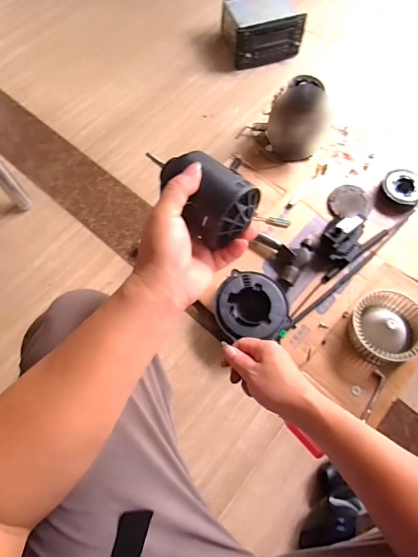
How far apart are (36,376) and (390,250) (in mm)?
897

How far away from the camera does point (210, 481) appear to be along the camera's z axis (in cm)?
80.2

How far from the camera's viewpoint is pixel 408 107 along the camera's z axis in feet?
3.96

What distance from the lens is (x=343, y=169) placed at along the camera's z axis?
1048mm

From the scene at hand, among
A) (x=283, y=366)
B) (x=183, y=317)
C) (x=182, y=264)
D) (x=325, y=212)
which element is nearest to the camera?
(x=182, y=264)

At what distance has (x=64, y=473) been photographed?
1.054ft

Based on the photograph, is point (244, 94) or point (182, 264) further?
point (244, 94)

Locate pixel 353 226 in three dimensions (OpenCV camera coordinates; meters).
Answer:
(0.322, -0.118, 0.899)

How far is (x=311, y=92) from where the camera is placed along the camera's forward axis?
3.054 ft

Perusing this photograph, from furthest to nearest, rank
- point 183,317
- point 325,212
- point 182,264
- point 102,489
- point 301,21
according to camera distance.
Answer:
point 301,21 → point 325,212 → point 183,317 → point 102,489 → point 182,264

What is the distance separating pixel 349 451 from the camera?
42.9 cm

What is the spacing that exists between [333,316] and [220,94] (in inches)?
28.31

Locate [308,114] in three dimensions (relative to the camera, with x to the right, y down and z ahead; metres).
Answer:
(0.244, -0.405, 0.963)

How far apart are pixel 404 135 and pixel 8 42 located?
1.28m

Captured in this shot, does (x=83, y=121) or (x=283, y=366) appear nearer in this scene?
(x=283, y=366)

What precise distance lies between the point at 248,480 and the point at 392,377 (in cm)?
36.2

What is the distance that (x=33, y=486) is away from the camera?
308 mm

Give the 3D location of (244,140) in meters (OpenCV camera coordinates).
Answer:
(0.098, -0.378, 1.072)

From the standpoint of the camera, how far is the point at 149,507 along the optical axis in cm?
41.0

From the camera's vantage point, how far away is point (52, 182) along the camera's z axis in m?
1.02

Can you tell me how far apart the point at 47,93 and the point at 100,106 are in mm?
178

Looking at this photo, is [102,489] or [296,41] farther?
[296,41]

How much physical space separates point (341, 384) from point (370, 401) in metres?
0.06
